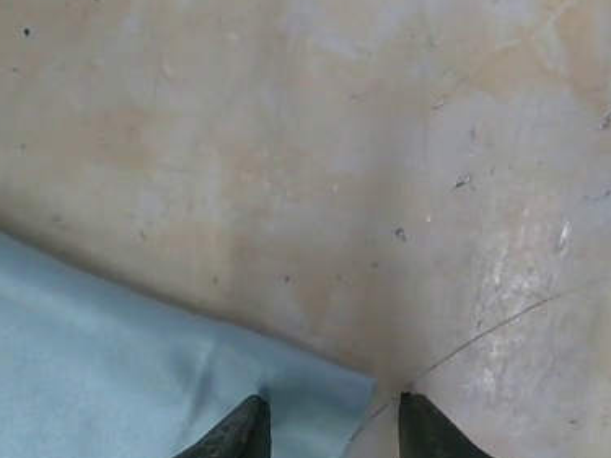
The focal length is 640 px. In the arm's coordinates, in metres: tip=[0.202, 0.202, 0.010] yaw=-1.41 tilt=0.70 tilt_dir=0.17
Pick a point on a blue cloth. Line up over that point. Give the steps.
Blue cloth: pixel (28, 395)
Where the gripper would land: (336, 404)
Offset right in the image ≈ -0.073 m
Offset up in the image ≈ 0.002 m
Image right, in the arm's axes = (cos(yaw), sin(yaw)) = (cos(-1.41), sin(-1.41)) = (0.160, -0.987)
Image up, in the arm's axes = (-sin(yaw), cos(yaw)) = (0.987, 0.160)
Move = offset right × image right + offset up × image up = -0.073 × (0.160, -0.987) + 0.002 × (0.987, 0.160) = (-0.010, 0.072) m
Target = tip + move = (0.202, 0.202) + (-0.010, 0.072) = (0.192, 0.274) m
Distance to move = √((-0.010)² + 0.072²) = 0.073 m
Lined up to begin with (within 0.02 m)? 0.073 ≥ 0.02, so no
